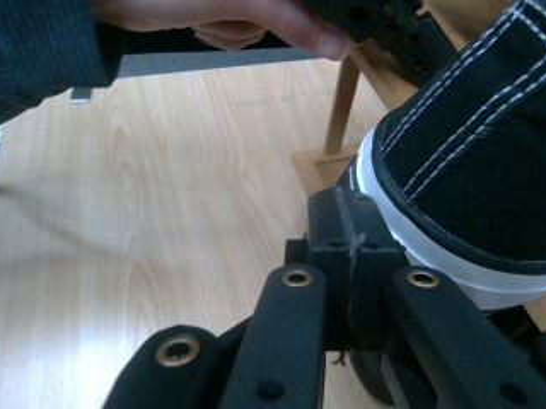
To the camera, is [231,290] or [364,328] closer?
[364,328]

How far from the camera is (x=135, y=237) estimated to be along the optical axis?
358mm

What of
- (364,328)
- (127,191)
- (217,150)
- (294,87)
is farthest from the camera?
(294,87)

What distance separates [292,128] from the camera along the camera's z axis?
46.0 cm

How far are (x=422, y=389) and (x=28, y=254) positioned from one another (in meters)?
0.370

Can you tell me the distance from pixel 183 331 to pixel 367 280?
0.128ft

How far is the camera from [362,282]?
0.078 meters

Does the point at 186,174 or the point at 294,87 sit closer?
the point at 186,174

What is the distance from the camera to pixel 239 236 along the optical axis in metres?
0.365

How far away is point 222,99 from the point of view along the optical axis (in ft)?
1.591

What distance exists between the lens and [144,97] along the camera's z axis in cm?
47.9

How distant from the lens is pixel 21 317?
1.021ft

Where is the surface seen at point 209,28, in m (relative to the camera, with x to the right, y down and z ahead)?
(-0.034, -0.094, 0.200)

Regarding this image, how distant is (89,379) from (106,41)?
23.7cm

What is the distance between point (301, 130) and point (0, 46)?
317 millimetres

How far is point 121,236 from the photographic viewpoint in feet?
1.179

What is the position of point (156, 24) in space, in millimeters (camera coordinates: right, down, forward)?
(-59, -92, 193)
